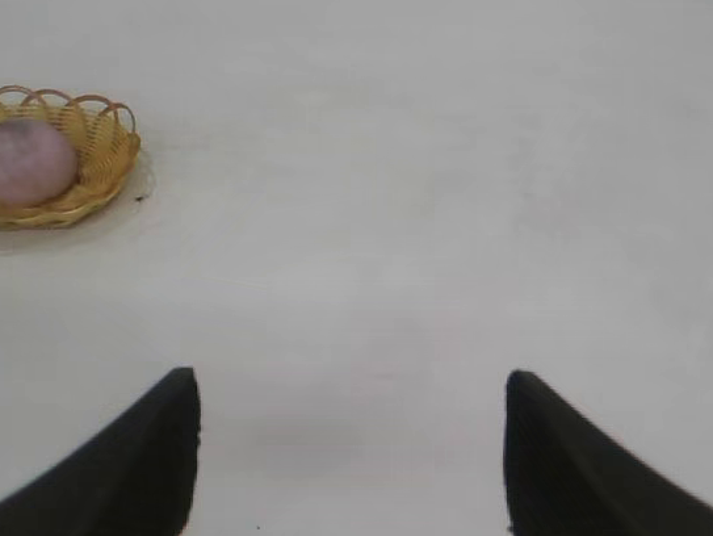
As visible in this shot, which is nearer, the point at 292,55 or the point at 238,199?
the point at 238,199

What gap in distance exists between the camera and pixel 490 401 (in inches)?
13.81

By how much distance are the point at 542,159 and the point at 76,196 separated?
1.018 ft

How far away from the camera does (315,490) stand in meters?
0.32

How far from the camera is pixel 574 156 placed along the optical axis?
18.42 inches

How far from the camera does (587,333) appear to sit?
0.38 meters

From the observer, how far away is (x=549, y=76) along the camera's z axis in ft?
1.73

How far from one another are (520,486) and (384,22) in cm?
53.0

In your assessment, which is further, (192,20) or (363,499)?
(192,20)

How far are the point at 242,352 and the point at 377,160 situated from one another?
174 mm

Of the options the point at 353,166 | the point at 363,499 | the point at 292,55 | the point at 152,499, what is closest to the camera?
the point at 152,499

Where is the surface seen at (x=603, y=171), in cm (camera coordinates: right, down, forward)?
(16.8, -6.6, 45.9)

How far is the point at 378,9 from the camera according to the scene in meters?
0.59

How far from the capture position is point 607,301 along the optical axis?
39.0 cm

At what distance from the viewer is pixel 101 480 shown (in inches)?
3.31

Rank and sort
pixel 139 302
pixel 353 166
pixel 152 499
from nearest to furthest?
pixel 152 499 < pixel 139 302 < pixel 353 166

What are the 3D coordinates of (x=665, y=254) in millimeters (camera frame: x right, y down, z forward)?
(187, -9, 413)

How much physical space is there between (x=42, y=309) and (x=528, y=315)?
0.28 m

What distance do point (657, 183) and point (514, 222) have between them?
10.6 centimetres

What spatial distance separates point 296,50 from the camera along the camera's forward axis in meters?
0.55

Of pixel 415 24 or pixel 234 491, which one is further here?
pixel 415 24

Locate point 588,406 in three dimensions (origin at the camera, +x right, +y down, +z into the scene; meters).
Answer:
(0.119, 0.071, 0.349)

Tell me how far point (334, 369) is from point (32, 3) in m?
0.47
